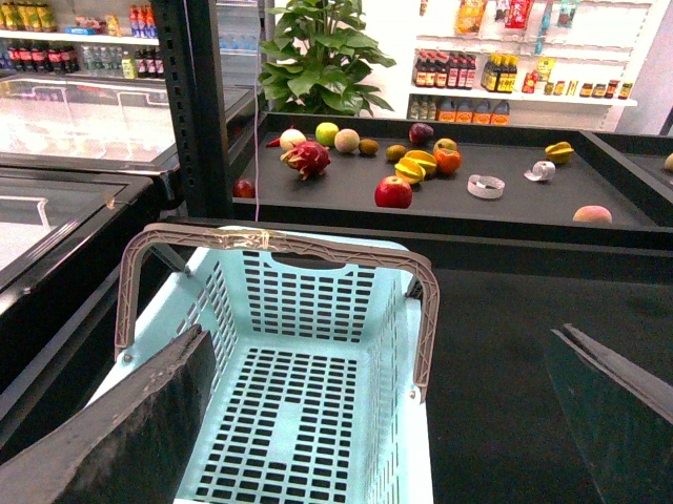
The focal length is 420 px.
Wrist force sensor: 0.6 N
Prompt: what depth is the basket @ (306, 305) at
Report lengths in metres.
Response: Estimated at 0.657 meters.

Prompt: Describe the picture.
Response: A light blue shopping basket with a raised brown handle sits in front of a dark counter scattered with fruit, with a leafy plant and shelves of bottles behind it in what looks like a shop.

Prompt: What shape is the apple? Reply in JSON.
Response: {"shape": "round"}

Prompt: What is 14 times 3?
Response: It's 42

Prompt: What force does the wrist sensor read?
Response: The wrist force sensor reads 0.6 N.

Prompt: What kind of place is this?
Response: A grocery store

